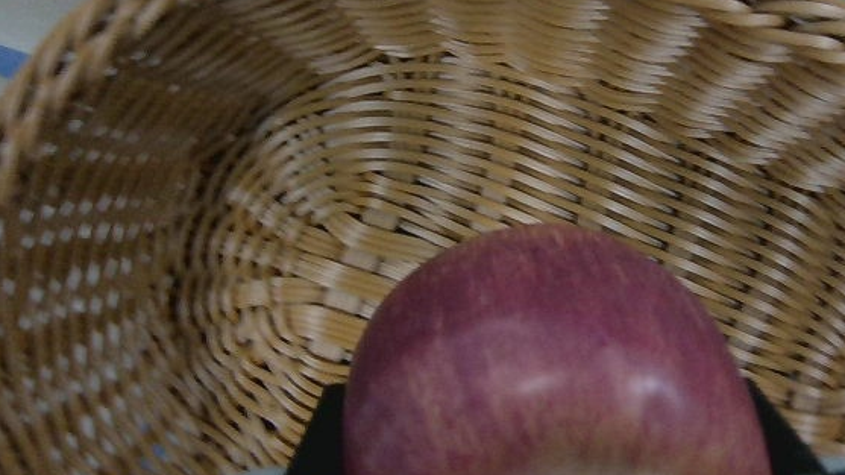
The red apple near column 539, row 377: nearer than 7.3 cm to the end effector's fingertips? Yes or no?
yes

